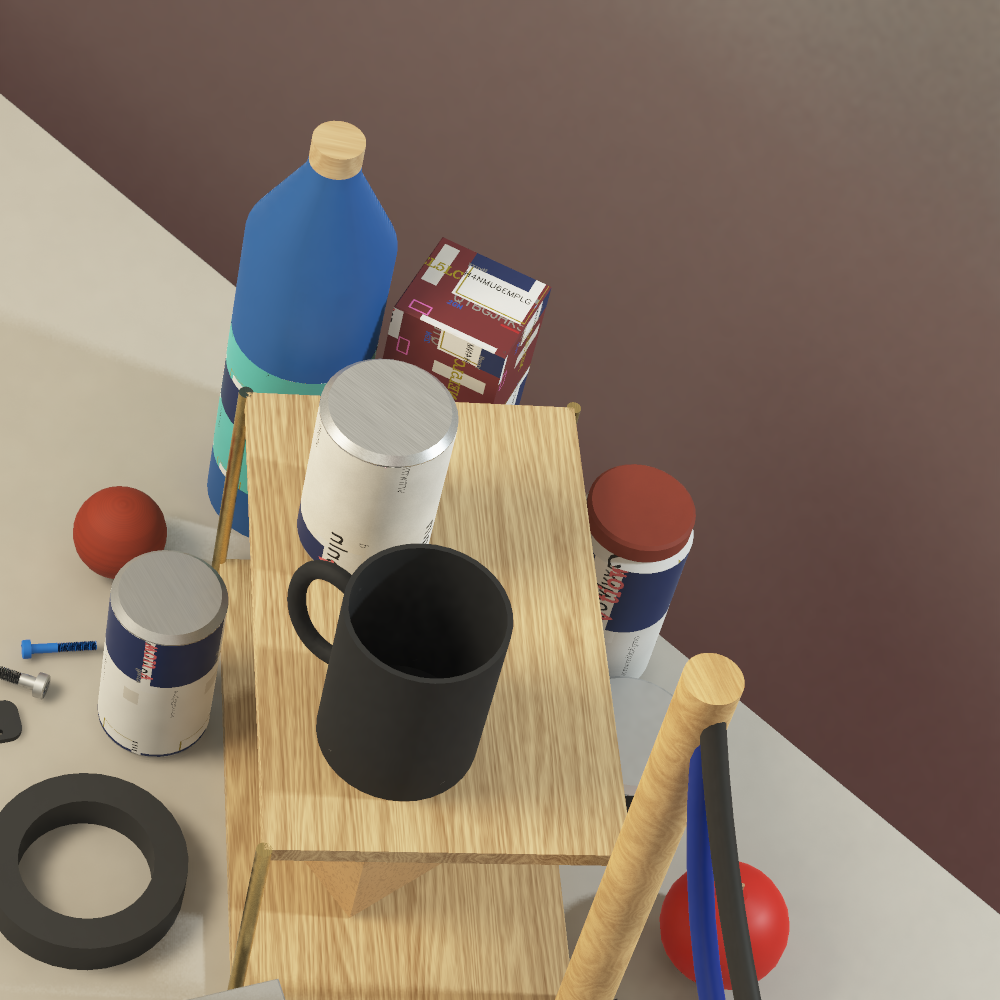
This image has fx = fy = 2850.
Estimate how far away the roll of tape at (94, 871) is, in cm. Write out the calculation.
Actual size ≈ 11.6 cm
Opposite edges: (94, 774), (94, 969)
Apparent size = 969 - 774 = 195 px
Depth = focal length × actual size / apparent size = 2850 × 11.6 / 195 = 169.5 cm
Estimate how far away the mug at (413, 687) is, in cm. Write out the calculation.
Actual size ≈ 13.6 cm
Opposite edges: (389, 548), (432, 796)
Apparent size = √((432 - 389)² + (796 - 548)²) = 252 px
Depth = focal length × actual size / apparent size = 2850 × 13.6 / 252 = 153.8 cm
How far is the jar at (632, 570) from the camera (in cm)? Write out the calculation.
Actual size ≈ 5.2 cm
Opposite edges: (596, 575), (684, 564)
Apparent size = √((684 - 596)² + (575 - 564)²) = 89 px
Depth = focal length × actual size / apparent size = 2850 × 5.2 / 89 = 166.5 cm
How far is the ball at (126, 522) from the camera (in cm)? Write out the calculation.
Actual size ≈ 5.5 cm
Opposite edges: (77, 551), (157, 505)
Apparent size = √((157 - 77)² + (551 - 505)²) = 92 px
Depth = focal length × actual size / apparent size = 2850 × 5.5 / 92 = 170.4 cm
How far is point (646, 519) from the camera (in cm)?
165.5
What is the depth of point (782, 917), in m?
1.609
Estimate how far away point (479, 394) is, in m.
1.668
